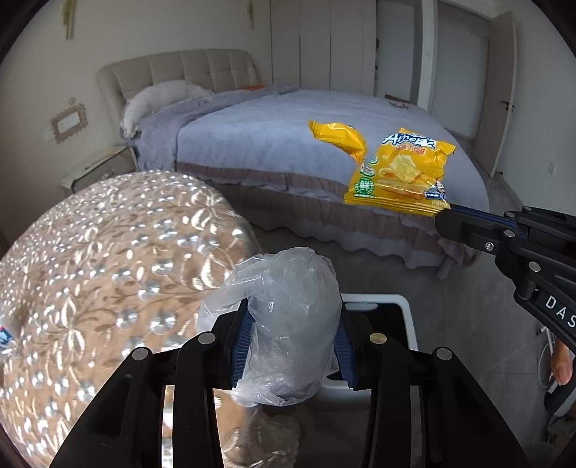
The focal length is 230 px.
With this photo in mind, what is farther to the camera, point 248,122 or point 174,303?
point 248,122

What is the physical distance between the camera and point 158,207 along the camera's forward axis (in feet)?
0.981

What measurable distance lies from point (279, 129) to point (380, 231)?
535 millimetres

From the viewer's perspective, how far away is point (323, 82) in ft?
8.693

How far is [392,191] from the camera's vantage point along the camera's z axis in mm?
123

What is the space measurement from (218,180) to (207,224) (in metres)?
0.799

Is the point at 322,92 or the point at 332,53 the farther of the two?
the point at 332,53

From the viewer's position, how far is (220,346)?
0.235 feet

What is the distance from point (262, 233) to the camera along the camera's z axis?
3.484 feet

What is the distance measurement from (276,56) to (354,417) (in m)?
3.834

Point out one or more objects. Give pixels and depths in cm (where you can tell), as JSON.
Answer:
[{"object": "crumpled clear plastic bag", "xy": [285, 323]}, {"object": "white-rimmed trash bin", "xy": [404, 308], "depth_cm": 42.3}]

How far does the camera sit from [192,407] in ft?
0.142

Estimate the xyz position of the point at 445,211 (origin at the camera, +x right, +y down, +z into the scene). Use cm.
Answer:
(9.0, -1.4, 10.8)

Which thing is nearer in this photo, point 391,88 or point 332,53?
point 332,53

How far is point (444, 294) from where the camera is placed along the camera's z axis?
742mm

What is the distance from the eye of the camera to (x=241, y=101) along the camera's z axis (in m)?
1.336

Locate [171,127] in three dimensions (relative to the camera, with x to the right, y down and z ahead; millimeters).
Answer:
(-593, -548, 959)

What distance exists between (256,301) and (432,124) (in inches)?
56.94
